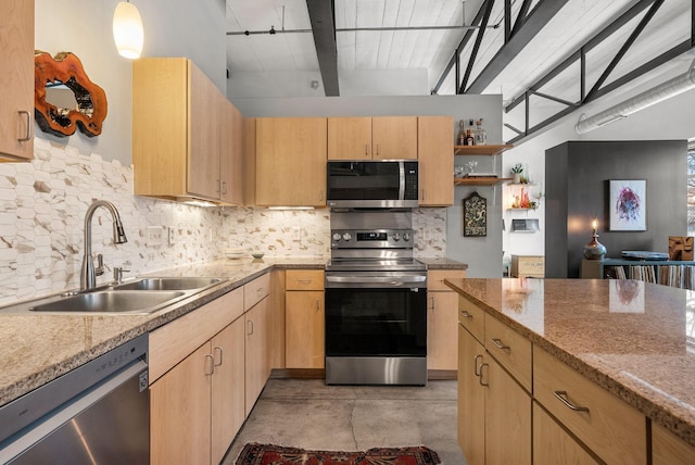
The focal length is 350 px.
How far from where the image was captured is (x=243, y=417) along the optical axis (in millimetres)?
2098

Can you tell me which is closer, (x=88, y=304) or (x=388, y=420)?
(x=88, y=304)

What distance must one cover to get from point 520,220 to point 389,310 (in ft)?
19.1

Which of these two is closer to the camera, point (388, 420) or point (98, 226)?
point (98, 226)

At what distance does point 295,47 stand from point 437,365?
3.62 m

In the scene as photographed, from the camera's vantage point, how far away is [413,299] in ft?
9.00

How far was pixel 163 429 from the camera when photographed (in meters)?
1.18

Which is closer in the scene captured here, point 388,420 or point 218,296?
point 218,296

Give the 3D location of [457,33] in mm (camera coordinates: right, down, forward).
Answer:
(1170, -2115, 3746)

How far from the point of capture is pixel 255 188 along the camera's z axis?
123 inches

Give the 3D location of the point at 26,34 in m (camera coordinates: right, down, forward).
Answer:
(-0.91, -0.56, 1.00)

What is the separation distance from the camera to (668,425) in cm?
52

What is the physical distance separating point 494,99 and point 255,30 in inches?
98.9

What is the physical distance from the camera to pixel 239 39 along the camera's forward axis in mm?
3826

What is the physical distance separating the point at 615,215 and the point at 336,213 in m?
4.65

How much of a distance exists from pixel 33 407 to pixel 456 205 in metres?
3.28

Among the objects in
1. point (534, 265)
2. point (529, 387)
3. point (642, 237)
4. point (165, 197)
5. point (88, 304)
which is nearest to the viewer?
point (529, 387)

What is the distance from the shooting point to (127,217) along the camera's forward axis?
1.98m

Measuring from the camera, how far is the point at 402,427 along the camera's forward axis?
2.20 meters

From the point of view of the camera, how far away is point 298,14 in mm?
3367

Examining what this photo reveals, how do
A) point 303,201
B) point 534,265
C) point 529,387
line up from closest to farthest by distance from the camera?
point 529,387
point 303,201
point 534,265

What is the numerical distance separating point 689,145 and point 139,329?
746 cm

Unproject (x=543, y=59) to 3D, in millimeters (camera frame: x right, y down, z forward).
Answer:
(2564, -2266, 4617)
